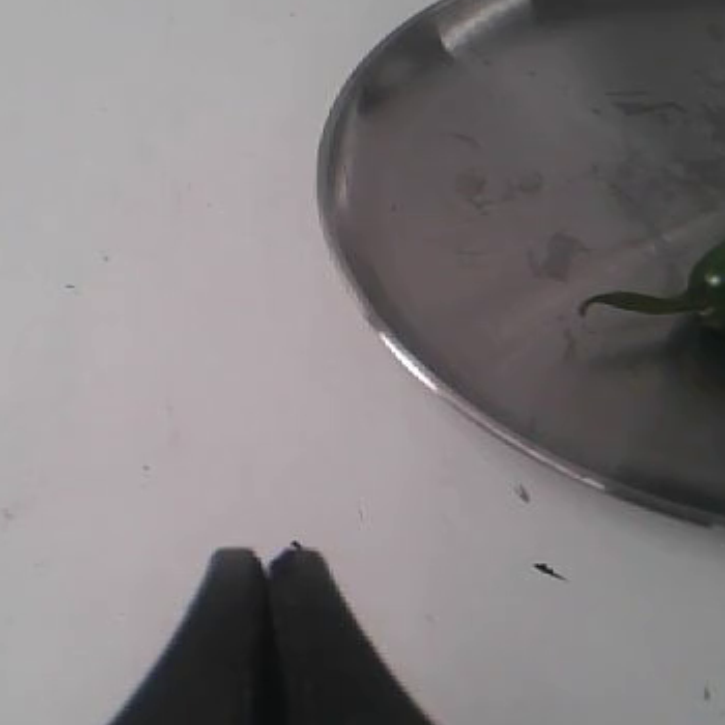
teleop check: sideways distance from claw to the plate located at (527, 172) (centimetres)? Round it. Best guess: 9 cm right.
What advance is still needed to bring the fingertips level with the plate located at (527, 172) (centimetres)? Round it. About 23 cm, forward only.
